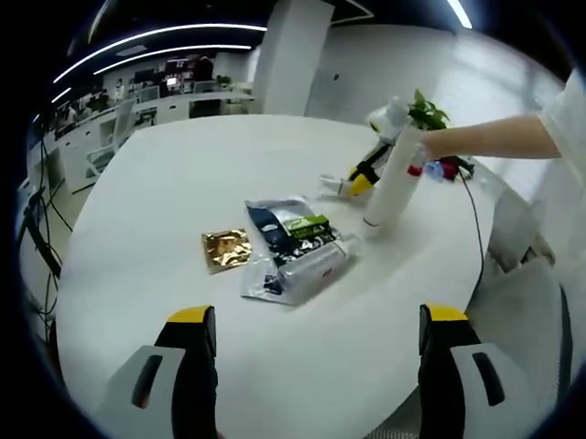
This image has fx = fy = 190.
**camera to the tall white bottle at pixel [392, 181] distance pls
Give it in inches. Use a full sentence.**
The camera is separated from the tall white bottle at pixel [392, 181] by 9.4 inches.

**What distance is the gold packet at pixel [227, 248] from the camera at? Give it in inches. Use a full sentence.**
The estimated depth of the gold packet at pixel [227, 248] from the camera is 9.2 inches.

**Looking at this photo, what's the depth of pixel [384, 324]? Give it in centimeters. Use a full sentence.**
In this image, the depth of pixel [384, 324] is roughly 19.8 centimeters.

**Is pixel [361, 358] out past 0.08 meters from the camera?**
Yes

